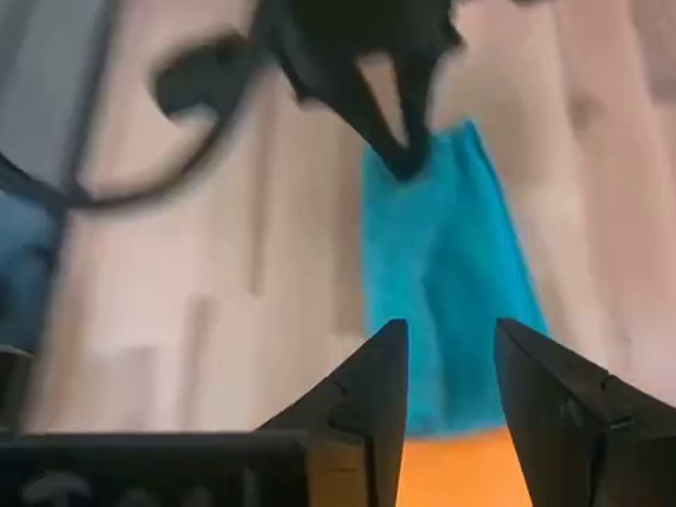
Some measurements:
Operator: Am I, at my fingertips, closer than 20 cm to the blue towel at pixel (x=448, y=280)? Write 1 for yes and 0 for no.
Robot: 1
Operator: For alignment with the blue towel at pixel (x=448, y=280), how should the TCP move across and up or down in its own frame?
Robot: 1.1 cm right, then 3.9 cm down
